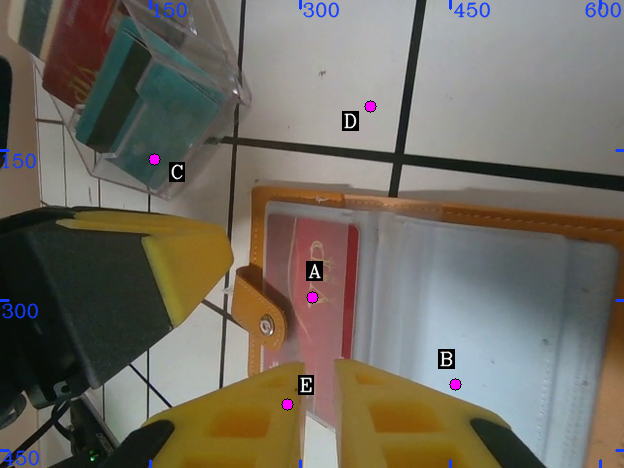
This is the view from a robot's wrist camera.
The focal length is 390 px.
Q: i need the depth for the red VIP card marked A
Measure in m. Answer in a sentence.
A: That's 0.162 meters.
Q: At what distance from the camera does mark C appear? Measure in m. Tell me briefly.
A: 0.222 meters from the camera.
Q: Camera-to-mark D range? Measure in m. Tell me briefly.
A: Somewhere near 0.147 meters.
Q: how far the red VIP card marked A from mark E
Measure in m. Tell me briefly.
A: Approximately 0.094 meters.
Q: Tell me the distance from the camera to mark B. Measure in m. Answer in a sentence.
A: I'd say 0.123 meters.
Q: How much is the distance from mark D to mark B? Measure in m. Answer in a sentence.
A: It comes to 0.103 meters.
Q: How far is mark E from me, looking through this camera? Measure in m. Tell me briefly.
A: Looks like 0.069 meters.
